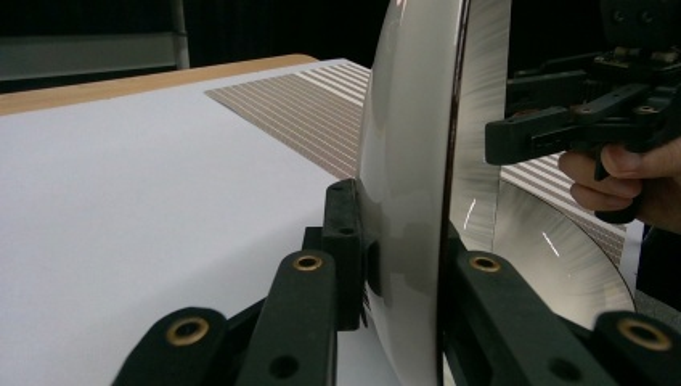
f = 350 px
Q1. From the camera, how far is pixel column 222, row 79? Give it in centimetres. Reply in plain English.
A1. In this image, the depth of pixel column 222, row 79 is roughly 46.7 centimetres.

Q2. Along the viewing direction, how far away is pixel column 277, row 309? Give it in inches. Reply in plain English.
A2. Relative to the camera, pixel column 277, row 309 sits at a depth of 2.4 inches.

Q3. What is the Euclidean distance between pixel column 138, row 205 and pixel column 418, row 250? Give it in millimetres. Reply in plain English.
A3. Between pixel column 138, row 205 and pixel column 418, row 250, the distance is 246 millimetres.

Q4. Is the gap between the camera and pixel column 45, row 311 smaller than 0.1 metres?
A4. no

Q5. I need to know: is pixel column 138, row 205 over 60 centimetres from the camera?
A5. no

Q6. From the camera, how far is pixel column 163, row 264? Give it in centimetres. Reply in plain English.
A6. The camera is separated from pixel column 163, row 264 by 21.8 centimetres.

